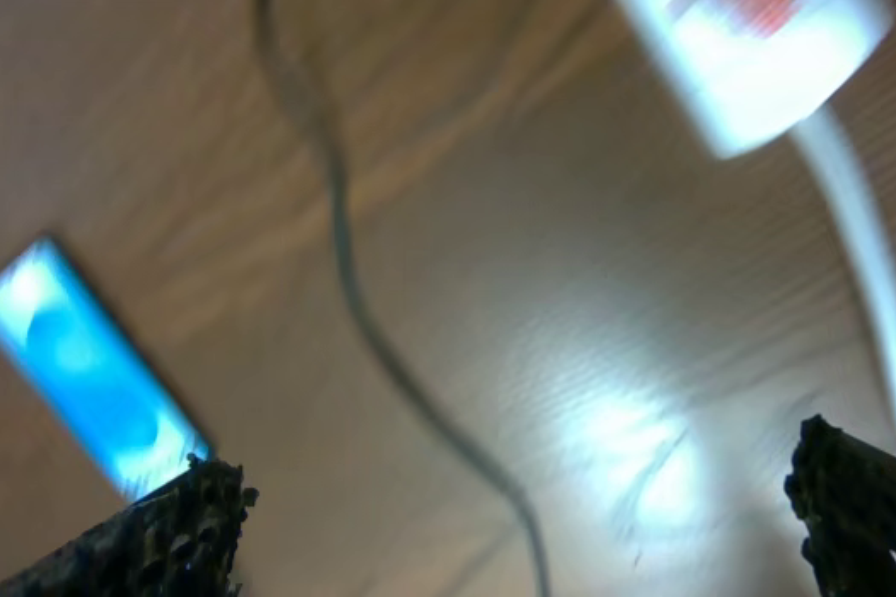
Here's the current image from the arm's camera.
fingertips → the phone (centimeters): 35.1
